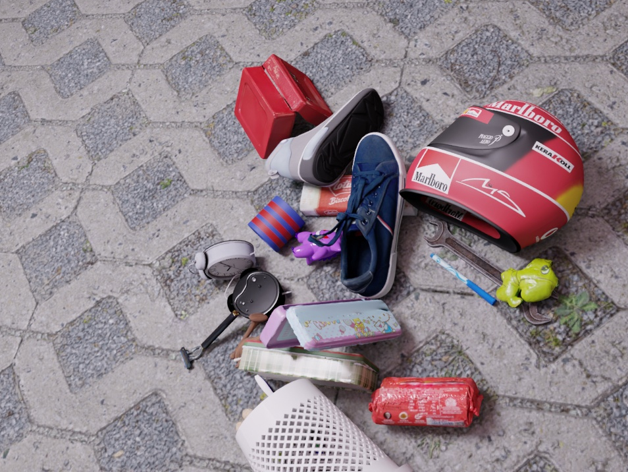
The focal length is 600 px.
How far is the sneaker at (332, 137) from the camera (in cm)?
117.0
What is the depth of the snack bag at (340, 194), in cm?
112.7
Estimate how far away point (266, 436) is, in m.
0.950
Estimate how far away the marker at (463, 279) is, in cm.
102.5
